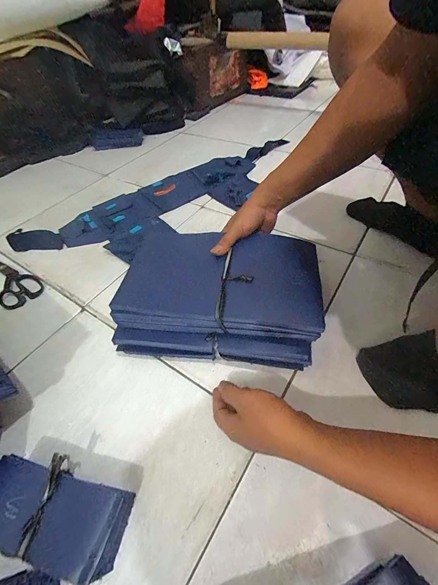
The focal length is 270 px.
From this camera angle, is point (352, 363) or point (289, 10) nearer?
point (352, 363)

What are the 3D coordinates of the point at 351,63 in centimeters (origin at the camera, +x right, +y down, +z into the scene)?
(21.5, -37.1, 43.3)

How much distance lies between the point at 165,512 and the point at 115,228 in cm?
59.0

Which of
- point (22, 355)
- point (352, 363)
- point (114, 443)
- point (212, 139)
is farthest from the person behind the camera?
point (212, 139)

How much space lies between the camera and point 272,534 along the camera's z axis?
297mm

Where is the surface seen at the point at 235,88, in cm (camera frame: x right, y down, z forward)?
(7.6, -96.8, 126.8)

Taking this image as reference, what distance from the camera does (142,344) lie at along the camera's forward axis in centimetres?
41.4

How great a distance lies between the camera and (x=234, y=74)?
1.228 m

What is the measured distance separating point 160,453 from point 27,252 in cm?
55.9

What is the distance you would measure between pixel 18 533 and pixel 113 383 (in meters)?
0.184

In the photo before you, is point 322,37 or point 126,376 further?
point 322,37

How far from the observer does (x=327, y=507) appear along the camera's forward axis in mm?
307

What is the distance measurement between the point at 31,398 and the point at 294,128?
1.203 metres

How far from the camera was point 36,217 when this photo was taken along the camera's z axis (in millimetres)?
754

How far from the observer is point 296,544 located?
29.0 centimetres

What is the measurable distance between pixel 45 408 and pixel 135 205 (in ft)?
1.727

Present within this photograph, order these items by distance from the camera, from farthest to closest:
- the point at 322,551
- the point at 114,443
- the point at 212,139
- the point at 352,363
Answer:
the point at 212,139, the point at 352,363, the point at 114,443, the point at 322,551

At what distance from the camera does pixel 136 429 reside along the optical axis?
373 millimetres

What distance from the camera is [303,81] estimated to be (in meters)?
1.294

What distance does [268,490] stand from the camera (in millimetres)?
323

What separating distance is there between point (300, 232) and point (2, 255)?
698 mm

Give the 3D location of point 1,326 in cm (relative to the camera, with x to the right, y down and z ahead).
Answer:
(-40.3, 6.4, 49.3)

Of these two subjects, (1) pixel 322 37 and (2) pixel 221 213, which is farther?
(1) pixel 322 37
